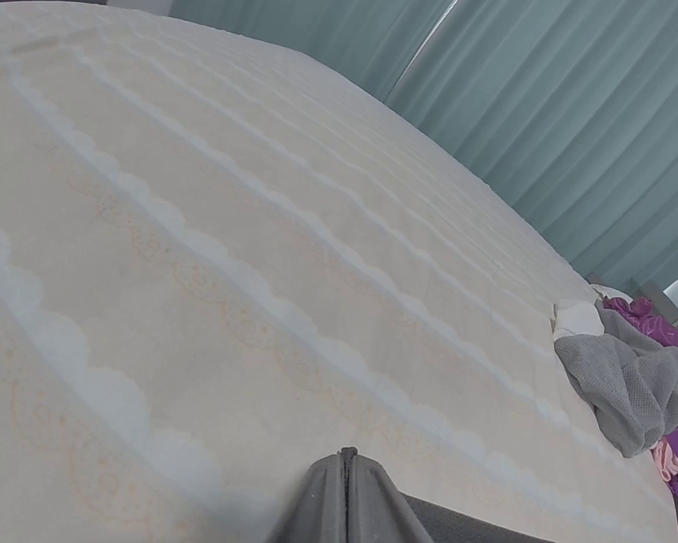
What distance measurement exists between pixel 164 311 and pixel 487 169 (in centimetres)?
150.4

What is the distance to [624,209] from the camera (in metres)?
1.087

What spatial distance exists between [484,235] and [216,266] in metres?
0.425

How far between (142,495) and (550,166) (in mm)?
1594

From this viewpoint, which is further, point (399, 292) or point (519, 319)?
point (519, 319)

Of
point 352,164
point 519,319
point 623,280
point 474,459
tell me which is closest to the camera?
point 474,459

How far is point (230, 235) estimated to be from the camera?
0.156m

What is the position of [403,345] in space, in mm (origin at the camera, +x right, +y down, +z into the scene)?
(36, 41, 165)

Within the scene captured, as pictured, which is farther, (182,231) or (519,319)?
(519,319)

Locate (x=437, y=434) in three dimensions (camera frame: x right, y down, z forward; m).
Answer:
(0.048, 0.078, 0.131)

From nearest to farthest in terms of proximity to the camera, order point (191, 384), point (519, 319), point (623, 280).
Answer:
point (191, 384), point (519, 319), point (623, 280)

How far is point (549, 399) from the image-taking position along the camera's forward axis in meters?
0.212

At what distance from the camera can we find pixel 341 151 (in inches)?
13.83

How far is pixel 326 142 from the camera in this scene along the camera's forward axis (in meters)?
0.347

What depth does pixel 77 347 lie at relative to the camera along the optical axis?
81 millimetres

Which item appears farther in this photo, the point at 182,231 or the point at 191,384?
the point at 182,231

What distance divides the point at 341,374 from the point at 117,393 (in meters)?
0.087

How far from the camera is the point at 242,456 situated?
0.281 feet

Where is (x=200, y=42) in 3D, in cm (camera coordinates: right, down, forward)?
(-24.6, -41.5, 45.9)

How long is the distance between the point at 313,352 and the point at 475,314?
0.165 meters

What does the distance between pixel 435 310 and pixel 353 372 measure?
99 mm

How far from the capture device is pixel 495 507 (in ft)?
0.374

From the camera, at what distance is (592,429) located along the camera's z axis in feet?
0.719
